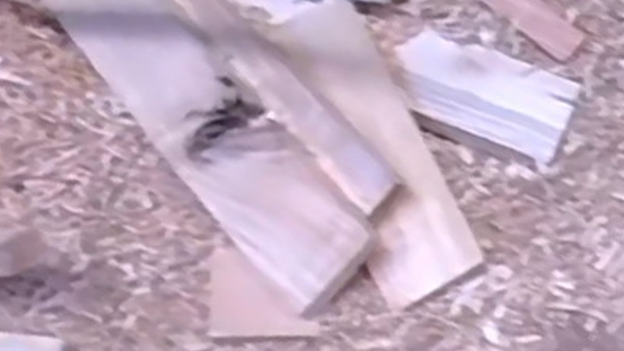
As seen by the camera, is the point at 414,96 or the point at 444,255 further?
the point at 414,96

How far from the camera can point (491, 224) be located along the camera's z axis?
0.660 metres

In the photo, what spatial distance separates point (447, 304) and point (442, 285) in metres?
0.015

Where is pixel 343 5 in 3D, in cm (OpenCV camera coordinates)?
(2.4, -12.8, 71.3)

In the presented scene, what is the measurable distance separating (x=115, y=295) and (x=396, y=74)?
25.4cm

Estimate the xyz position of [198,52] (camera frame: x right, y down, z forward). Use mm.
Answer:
(-80, -87, 685)

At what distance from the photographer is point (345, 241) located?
1.969 ft

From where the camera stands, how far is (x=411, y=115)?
68.1 cm

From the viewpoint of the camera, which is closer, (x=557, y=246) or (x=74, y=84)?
(x=557, y=246)

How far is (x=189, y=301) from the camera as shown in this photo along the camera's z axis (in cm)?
65.4

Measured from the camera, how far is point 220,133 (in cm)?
67.0

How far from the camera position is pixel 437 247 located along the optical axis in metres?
0.634

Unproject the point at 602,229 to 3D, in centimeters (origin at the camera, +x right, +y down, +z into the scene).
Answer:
(20.1, 3.7, 64.1)

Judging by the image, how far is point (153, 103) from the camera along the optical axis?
2.305 ft

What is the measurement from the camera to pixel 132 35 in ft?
2.368

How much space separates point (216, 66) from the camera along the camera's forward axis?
2.246 feet

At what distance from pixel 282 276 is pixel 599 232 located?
0.721 feet

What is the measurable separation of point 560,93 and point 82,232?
357 mm

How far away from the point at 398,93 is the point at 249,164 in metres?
0.125

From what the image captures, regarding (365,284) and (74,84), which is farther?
(74,84)

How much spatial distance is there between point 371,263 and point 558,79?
20.1 cm
